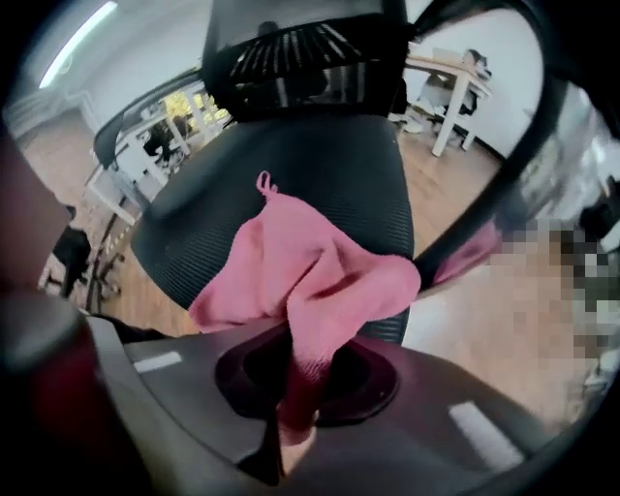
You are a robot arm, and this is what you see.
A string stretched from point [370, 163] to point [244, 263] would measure 6.8 inches.
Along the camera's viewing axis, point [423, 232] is 21.6 inches out.
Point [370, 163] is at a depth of 6.1 inches.
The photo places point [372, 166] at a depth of 6.0 inches.
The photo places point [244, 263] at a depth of 4.3 inches.
